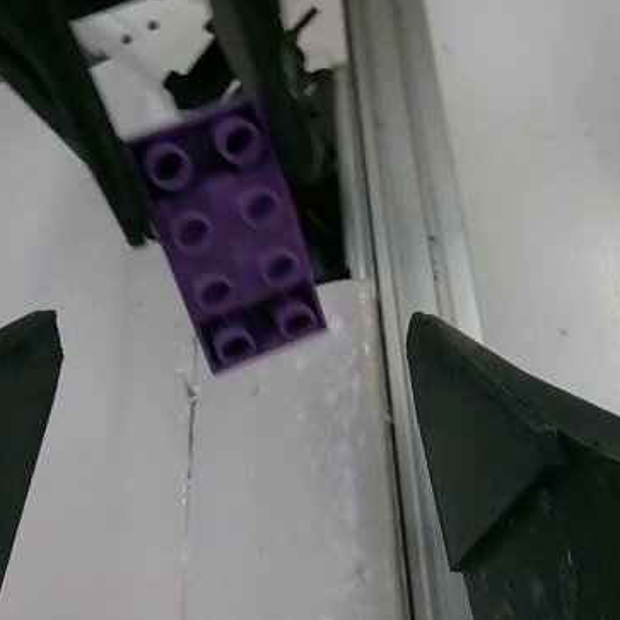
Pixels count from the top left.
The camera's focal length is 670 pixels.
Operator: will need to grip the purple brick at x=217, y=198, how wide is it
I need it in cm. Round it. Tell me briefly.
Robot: 3 cm, roughly.
